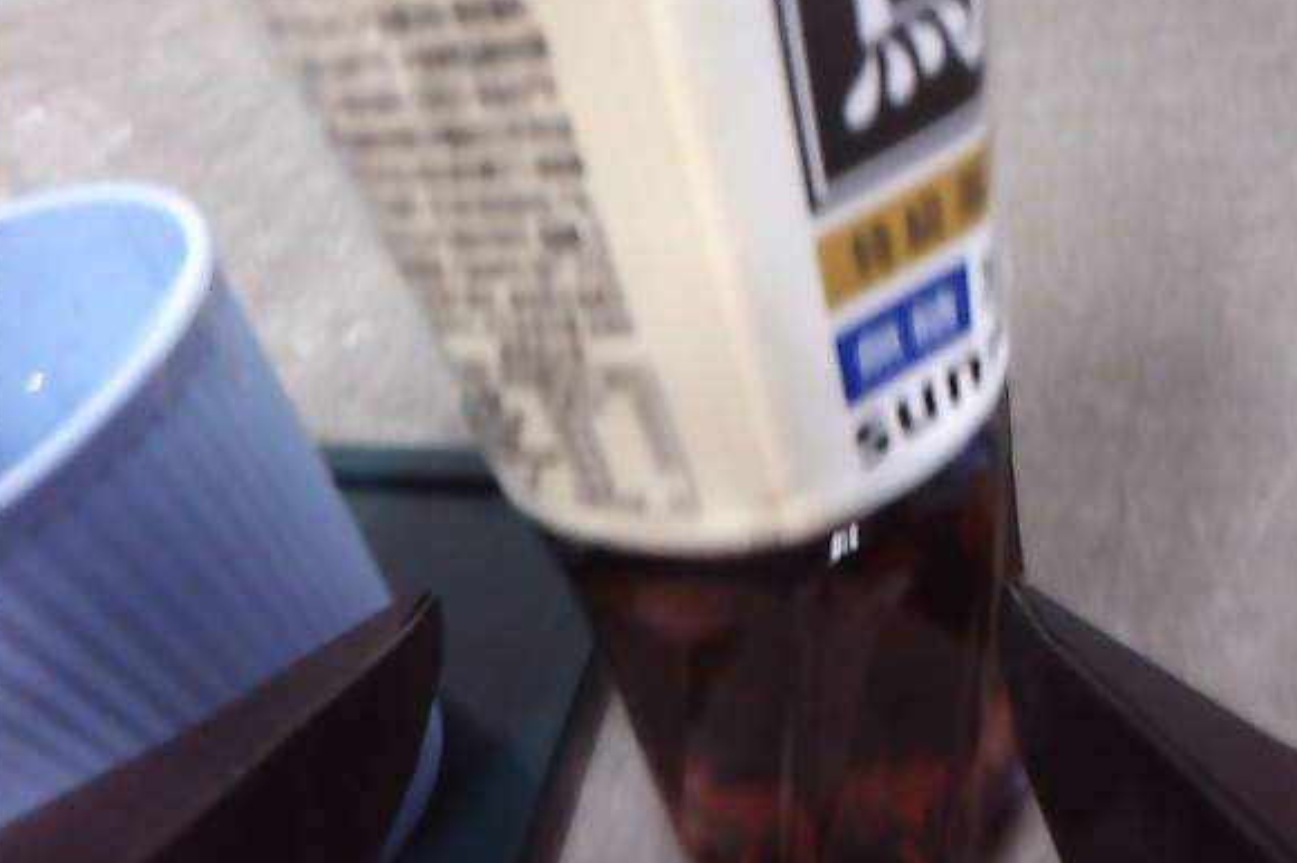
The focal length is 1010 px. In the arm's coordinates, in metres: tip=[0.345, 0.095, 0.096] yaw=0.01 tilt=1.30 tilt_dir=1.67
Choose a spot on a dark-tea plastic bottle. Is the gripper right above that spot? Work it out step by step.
Dark-tea plastic bottle: at (723, 291)
Spot straight below the gripper: (769, 724)
Gap right in the image: about 0.014 m, after correcting for the viewing angle (in raw pixels, the point is left of the landing spot)
Gap up in the image: about -0.009 m, after correcting for the viewing angle (in raw pixels, the point is above the landing spot)
Image right, in the arm's axes = (cos(yaw), sin(yaw)) = (cos(0.01), sin(0.01)) = (1.000, 0.010)
Image up, in the arm's axes = (-sin(yaw), cos(yaw)) = (-0.010, 1.000)
Move = gap right * image right + gap up * image up = 0.014 * (1.000, 0.010) + (-0.009) * (-0.010, 1.000) = (0.014, -0.009) m
Target = tip + move = (0.345, 0.095) + (0.014, -0.009) = (0.359, 0.086) m
Length of the move = sqrt(0.014^2 + (-0.009)^2) = 0.017 m
Lined up (within 0.02 m)? 0.017 < 0.02, so yes
